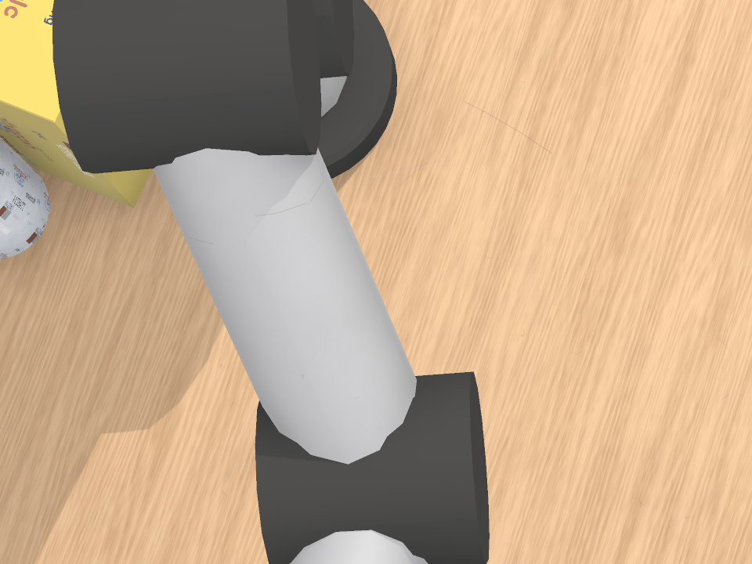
Give the depth of the surface at <421, 363> relative to the camera. Answer in metres.

1.33 metres

Please give distance of the surface at <459, 454> from the surface at <9, 38>. Answer in metres.

0.35 metres

Estimate the distance between the camera and the surface at <9, 38>. Answer in metres.

1.20 metres

Judging by depth only, is the surface at <459, 454> nearer to the viewer than the surface at <356, 128>? (yes/no)

yes

Between the surface at <750, 248> and the surface at <247, 358>, which is at greater depth?

the surface at <750, 248>

